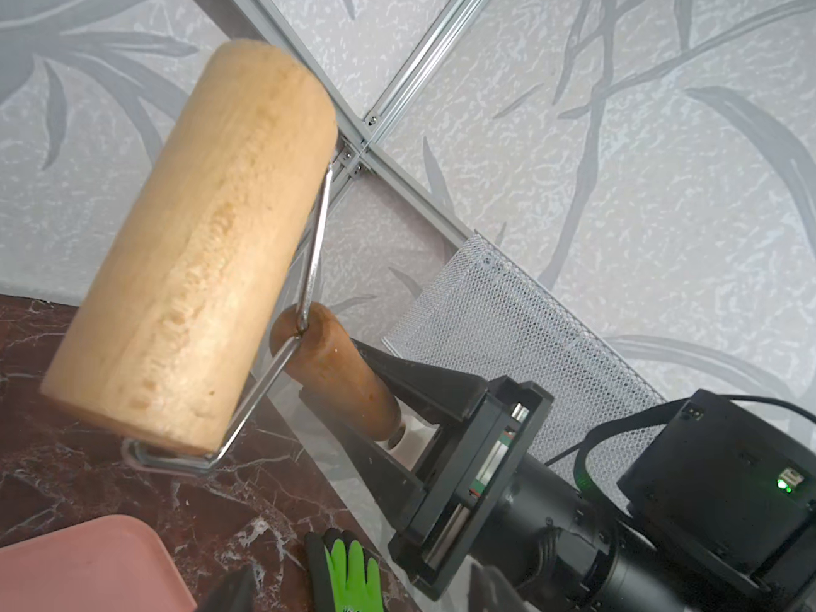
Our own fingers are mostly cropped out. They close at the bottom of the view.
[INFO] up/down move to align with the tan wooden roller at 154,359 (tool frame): up by 44 millimeters
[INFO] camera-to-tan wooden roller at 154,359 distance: 94 millimeters
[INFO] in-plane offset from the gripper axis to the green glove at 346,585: left by 13 millimeters; down by 344 millimeters
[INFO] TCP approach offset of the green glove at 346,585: 249 millimeters
